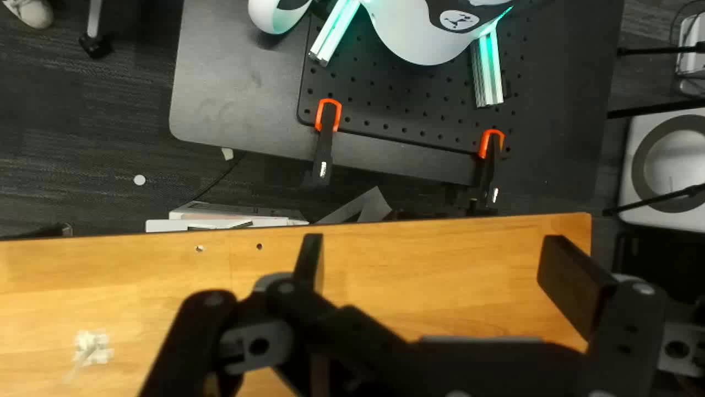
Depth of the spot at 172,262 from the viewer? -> 0.55 metres
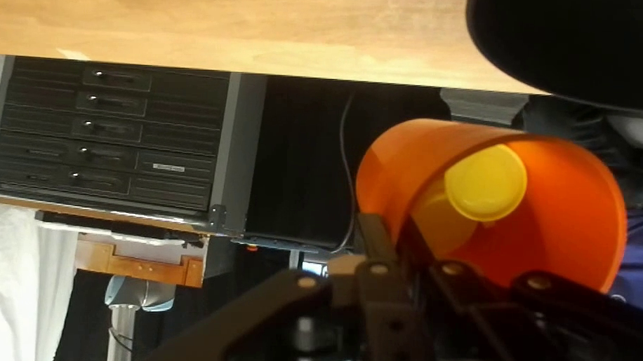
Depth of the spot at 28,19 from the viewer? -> 0.37 metres
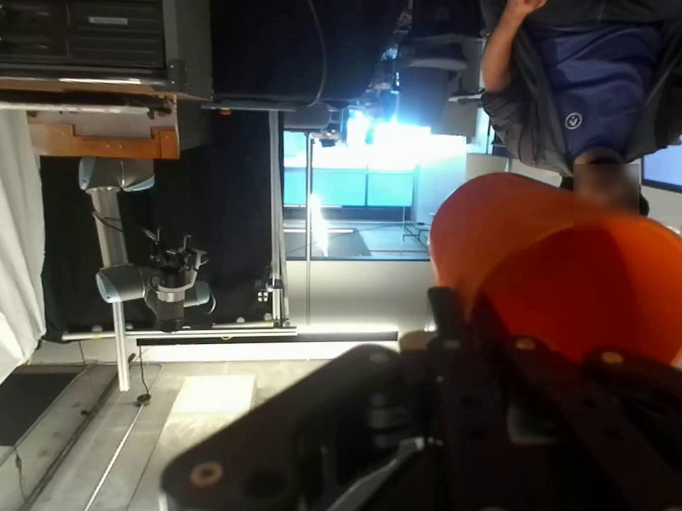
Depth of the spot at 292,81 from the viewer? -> 1.71 metres
